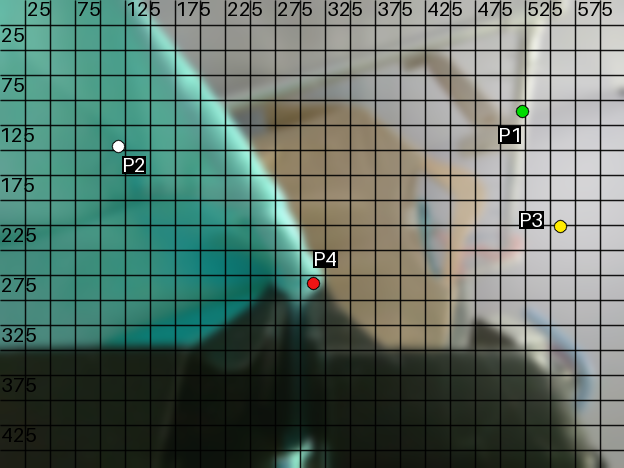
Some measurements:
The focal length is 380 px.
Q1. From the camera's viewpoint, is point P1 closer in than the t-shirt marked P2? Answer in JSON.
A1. {"answer": false}

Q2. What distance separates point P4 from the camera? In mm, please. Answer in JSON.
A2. {"answer_mm": 116}

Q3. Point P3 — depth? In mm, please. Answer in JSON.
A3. {"answer_mm": 797}

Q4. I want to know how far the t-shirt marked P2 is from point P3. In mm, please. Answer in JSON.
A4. {"answer_mm": 881}

